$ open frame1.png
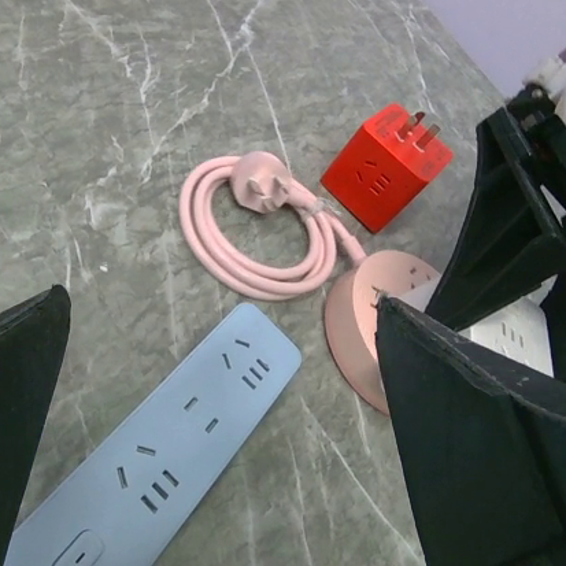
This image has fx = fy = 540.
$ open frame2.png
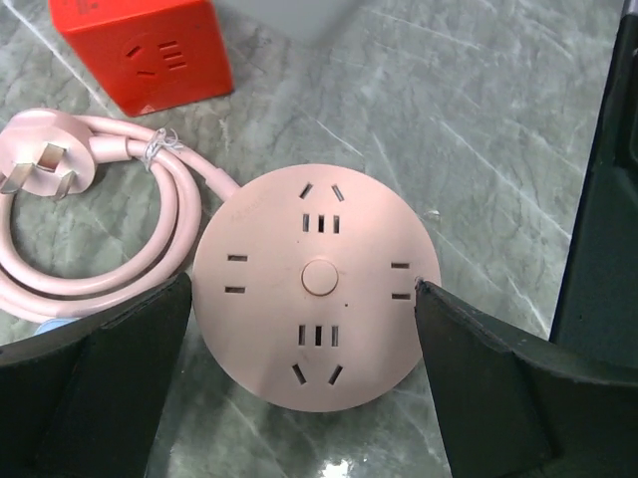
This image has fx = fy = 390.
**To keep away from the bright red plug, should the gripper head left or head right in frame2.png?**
right

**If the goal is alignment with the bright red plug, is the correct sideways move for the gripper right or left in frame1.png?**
right

